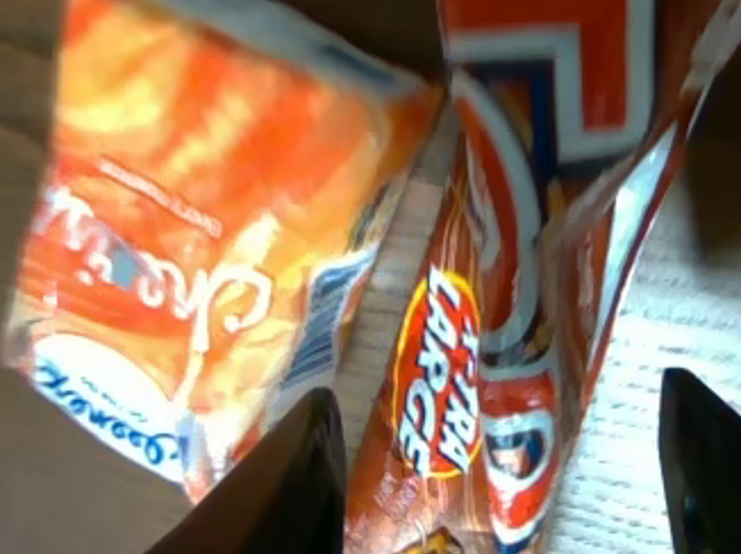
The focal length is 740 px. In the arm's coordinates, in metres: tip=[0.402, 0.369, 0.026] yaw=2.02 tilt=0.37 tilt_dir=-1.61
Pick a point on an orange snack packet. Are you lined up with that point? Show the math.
Orange snack packet: at (239, 135)
Spot straight below the gripper: (480, 444)
Error right in the picture ≈ -0.031 m
Error up in the picture ≈ 0.038 m
Picture right, in the arm's axes = (cos(yaw), sin(yaw)) = (cos(2.02), sin(2.02)) = (-0.434, 0.901)
Picture up, in the arm's axes = (-sin(yaw), cos(yaw)) = (-0.901, -0.434)
Move = error right · picture right + error up · picture up = -0.031 · (-0.434, 0.901) + 0.038 · (-0.901, -0.434) = (-0.021, -0.044) m
New position = tip + move = (0.402, 0.369) + (-0.021, -0.044) = (0.381, 0.325) m
Distance to move = √((-0.021)² + (-0.044)²) = 0.049 m
Lined up (within 0.02 m)? 0.049 ≥ 0.02, so no
